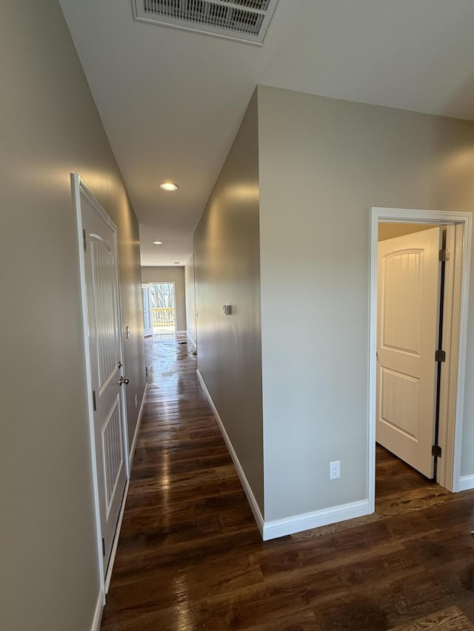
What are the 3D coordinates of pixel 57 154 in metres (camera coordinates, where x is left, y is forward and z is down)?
(0.69, 1.04, -0.62)

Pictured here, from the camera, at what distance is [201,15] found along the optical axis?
1167 mm

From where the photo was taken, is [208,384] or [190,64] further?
[208,384]

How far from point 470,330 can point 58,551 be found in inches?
106

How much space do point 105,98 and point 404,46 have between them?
1642mm

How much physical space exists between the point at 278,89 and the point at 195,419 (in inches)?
132

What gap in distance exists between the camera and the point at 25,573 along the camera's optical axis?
2.32 ft

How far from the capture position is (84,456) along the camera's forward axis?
4.02 ft

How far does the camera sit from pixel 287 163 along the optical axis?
1.60m

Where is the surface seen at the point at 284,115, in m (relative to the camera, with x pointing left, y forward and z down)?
(-0.28, 1.59, -1.17)

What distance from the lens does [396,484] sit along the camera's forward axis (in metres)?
2.20

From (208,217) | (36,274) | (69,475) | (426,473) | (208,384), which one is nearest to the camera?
(36,274)

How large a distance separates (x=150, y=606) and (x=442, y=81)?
10.7 feet

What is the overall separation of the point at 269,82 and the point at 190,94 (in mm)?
467

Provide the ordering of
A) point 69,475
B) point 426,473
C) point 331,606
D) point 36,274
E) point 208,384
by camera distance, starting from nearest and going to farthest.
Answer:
1. point 36,274
2. point 69,475
3. point 331,606
4. point 426,473
5. point 208,384

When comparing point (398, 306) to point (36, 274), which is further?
point (398, 306)

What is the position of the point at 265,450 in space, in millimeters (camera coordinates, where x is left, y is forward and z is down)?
(-177, 1678, 839)

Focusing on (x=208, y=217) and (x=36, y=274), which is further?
(x=208, y=217)

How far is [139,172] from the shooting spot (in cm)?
262

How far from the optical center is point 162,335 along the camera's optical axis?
10680 mm

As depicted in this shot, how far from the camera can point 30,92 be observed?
0.83 m

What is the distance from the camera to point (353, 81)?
154 cm

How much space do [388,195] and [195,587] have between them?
258cm
